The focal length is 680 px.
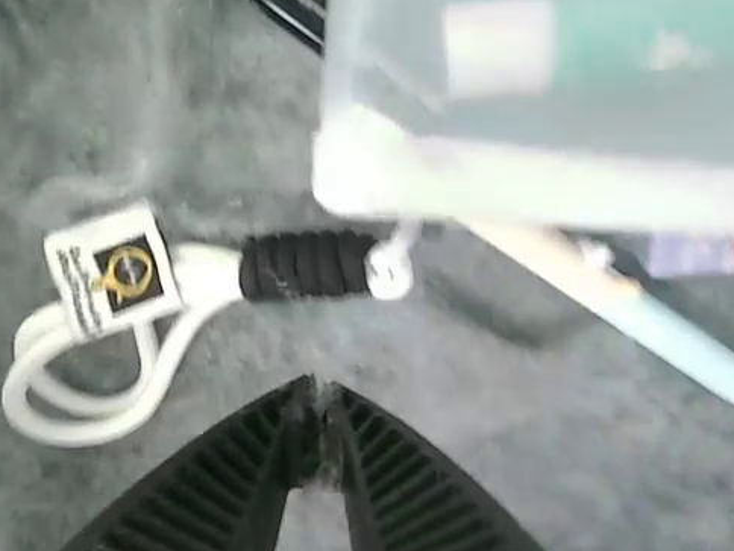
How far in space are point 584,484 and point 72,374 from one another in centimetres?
15.9

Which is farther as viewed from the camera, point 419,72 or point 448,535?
point 419,72

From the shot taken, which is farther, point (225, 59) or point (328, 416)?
point (225, 59)

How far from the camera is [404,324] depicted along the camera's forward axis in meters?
0.189

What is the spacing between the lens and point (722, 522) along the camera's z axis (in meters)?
0.223

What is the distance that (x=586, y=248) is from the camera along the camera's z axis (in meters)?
0.174

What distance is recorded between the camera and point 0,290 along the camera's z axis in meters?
0.184

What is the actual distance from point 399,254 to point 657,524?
5.20 inches

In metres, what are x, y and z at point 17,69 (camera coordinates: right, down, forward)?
(-0.080, -0.047, 0.158)

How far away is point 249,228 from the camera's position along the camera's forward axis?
176 mm

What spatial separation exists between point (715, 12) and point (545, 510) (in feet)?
0.502

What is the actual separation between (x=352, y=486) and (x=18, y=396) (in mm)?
131

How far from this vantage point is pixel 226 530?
0.092 m

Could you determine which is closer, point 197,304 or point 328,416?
point 328,416

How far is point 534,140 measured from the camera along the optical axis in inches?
6.47

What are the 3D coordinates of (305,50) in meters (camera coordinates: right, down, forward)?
(-0.014, -0.051, 0.156)

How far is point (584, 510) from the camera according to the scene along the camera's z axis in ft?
0.724
